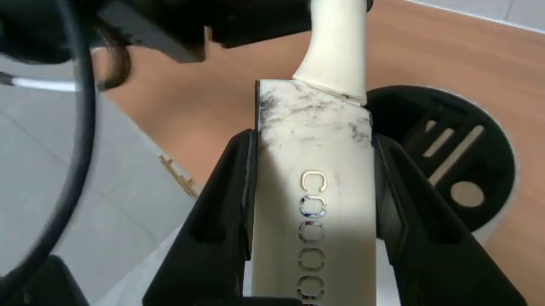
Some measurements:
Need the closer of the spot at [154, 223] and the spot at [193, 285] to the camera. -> spot at [193, 285]
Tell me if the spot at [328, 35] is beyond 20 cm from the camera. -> no
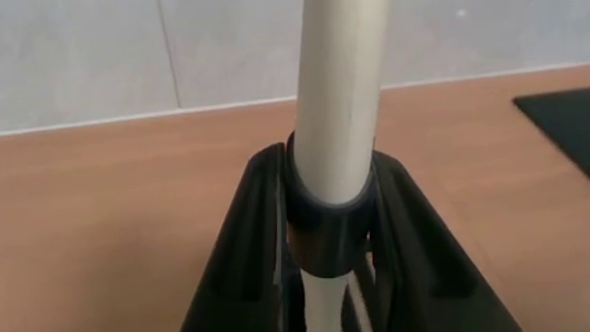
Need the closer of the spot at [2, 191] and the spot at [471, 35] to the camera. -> spot at [2, 191]
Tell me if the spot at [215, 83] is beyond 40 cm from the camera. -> yes
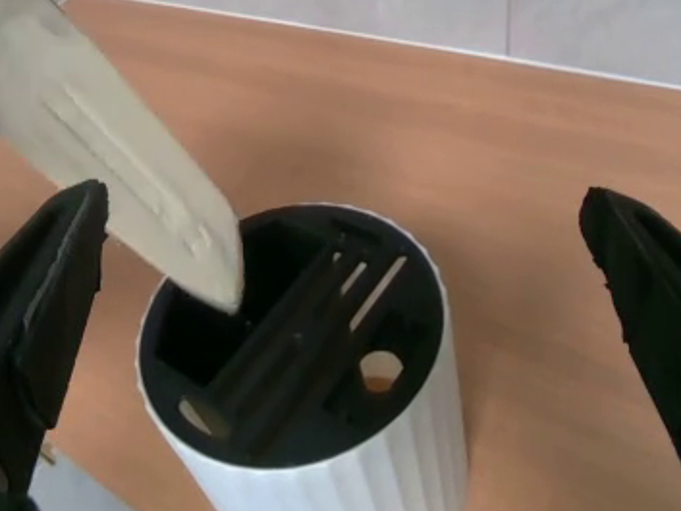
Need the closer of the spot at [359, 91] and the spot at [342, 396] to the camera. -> spot at [342, 396]
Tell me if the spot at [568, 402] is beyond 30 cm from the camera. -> yes
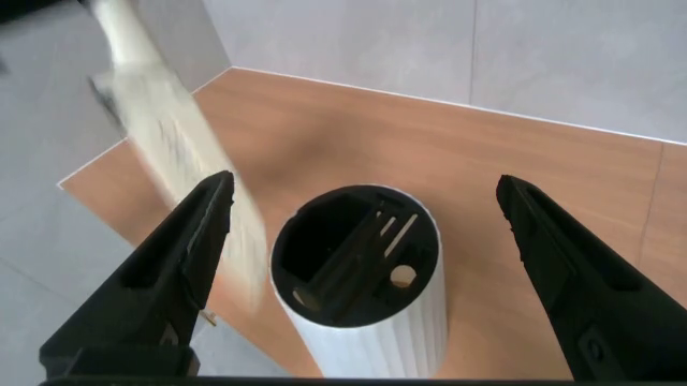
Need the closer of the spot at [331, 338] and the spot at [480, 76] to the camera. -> spot at [331, 338]
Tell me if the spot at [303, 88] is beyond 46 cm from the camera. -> yes
